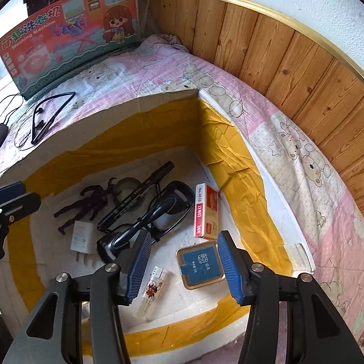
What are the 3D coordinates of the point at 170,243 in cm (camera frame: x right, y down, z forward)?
(-1.6, 8.1, 21.7)

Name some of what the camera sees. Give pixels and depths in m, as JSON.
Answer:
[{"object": "foam box", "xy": [253, 156], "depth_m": 0.141}]

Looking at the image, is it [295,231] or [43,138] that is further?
[43,138]

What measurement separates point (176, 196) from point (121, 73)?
37.4 cm

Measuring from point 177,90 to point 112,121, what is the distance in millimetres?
235

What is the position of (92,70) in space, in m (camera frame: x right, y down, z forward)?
(-0.264, -0.333, 0.379)

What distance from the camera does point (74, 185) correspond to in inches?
8.63

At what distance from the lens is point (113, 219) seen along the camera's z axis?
0.21 metres

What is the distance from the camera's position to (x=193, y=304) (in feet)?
0.61

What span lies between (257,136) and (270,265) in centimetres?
23.5

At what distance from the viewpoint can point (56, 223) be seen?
0.689 ft

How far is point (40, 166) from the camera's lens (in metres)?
0.15

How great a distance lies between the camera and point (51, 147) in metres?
0.15

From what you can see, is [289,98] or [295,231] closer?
[295,231]

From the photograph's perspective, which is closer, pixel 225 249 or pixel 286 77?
pixel 225 249

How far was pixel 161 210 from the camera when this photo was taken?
0.692ft

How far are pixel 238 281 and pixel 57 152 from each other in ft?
0.68

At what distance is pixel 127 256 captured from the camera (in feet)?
0.28
